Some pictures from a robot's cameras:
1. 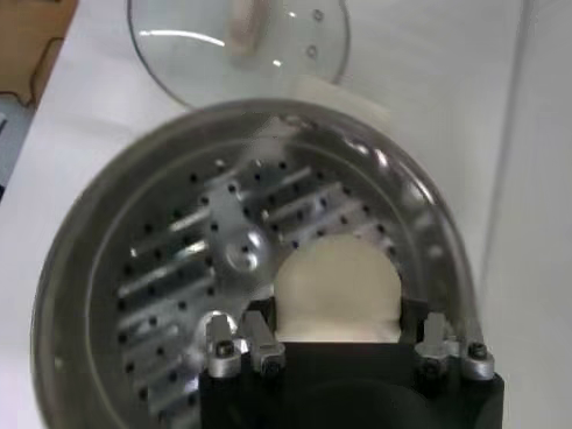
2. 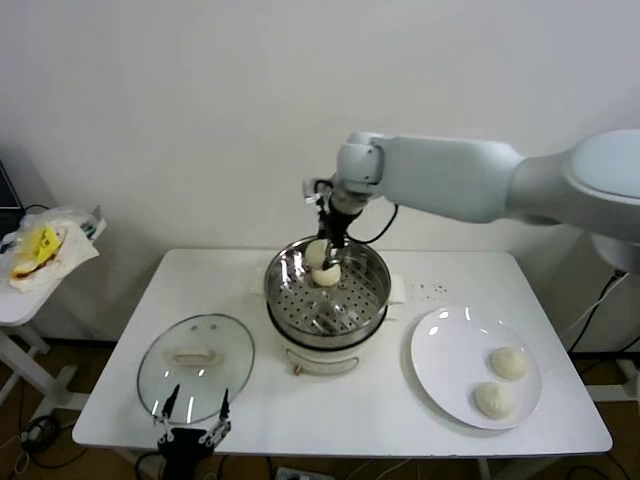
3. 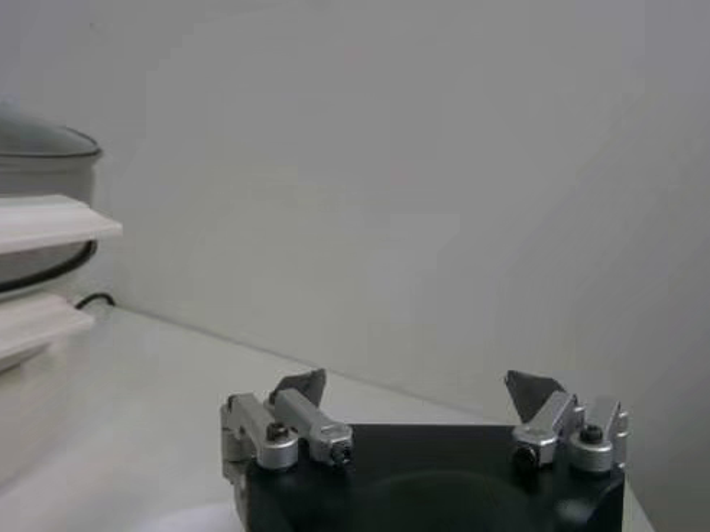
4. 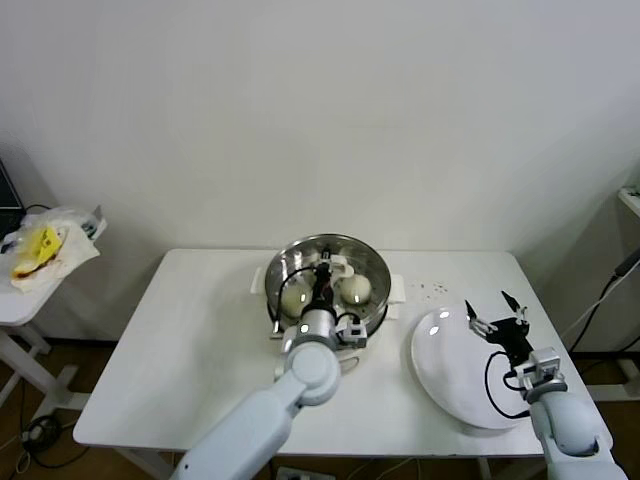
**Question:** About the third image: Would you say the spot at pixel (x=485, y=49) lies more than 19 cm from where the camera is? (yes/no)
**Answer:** Yes.

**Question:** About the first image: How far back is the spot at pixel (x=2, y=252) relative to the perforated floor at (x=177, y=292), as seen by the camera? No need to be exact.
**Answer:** Around 12 cm, I think.

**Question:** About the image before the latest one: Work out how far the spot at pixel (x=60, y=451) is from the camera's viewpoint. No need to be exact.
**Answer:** Estimated at 38 cm.

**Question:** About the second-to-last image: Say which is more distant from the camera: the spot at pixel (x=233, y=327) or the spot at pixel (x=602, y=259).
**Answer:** The spot at pixel (x=233, y=327) is the more distant one.

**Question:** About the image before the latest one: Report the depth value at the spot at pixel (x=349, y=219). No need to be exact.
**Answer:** About 54 cm.

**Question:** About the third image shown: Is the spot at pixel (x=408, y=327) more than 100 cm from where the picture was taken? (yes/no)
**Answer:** No.

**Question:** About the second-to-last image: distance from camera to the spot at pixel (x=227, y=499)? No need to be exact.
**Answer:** About 36 cm from the camera.

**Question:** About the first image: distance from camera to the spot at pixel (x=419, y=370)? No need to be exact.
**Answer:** It's roughly 15 cm from the lens.

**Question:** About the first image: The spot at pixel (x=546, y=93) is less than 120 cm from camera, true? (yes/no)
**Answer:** Yes.

